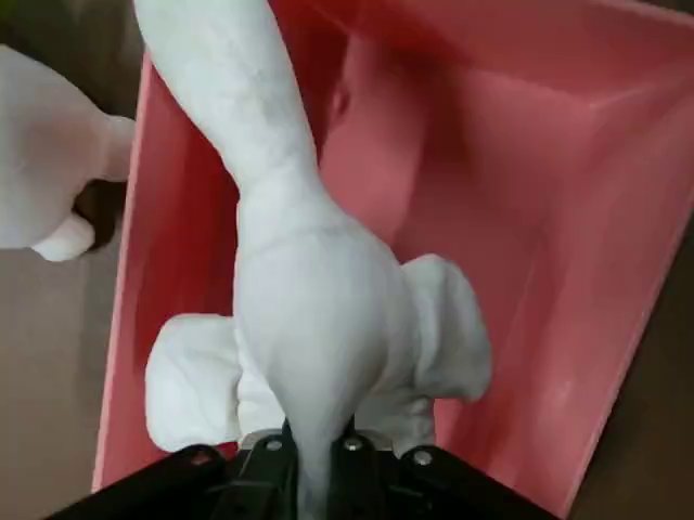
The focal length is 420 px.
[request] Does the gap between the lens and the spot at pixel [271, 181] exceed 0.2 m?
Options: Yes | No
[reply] No
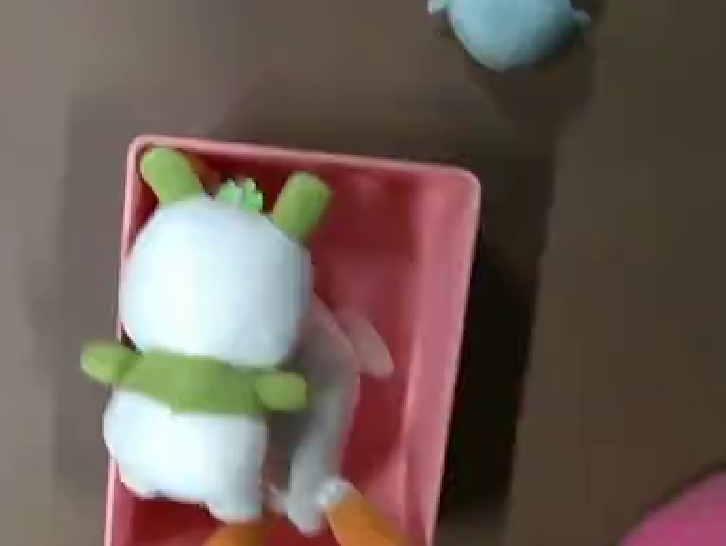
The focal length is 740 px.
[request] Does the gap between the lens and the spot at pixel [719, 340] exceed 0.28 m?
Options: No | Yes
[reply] Yes
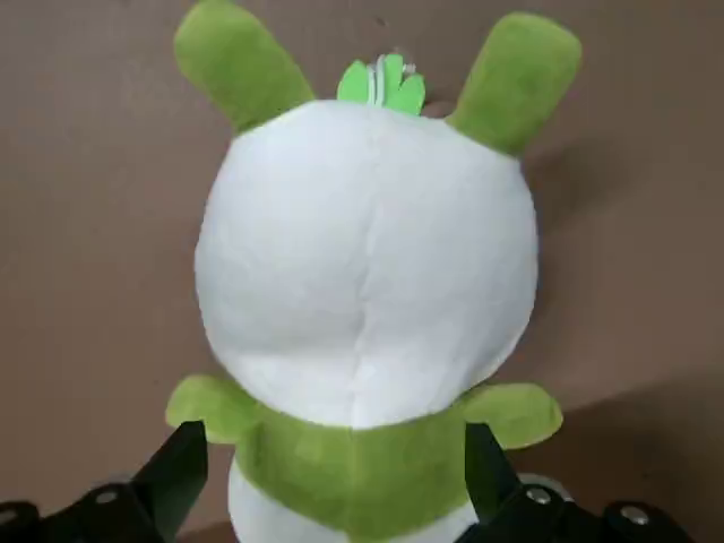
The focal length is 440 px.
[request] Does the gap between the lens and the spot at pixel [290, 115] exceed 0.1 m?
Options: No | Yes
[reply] Yes
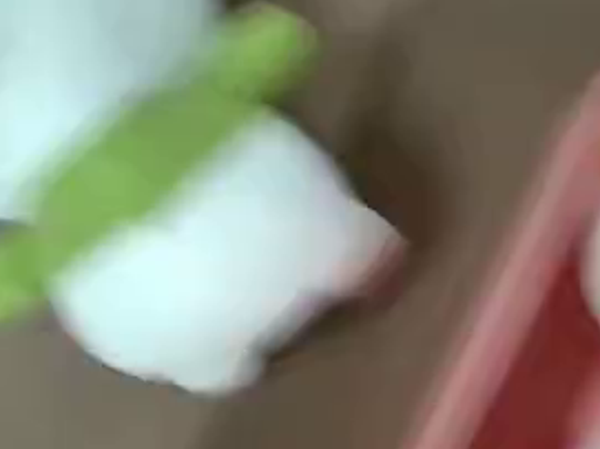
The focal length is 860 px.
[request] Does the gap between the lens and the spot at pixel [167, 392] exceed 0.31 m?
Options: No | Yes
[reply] Yes
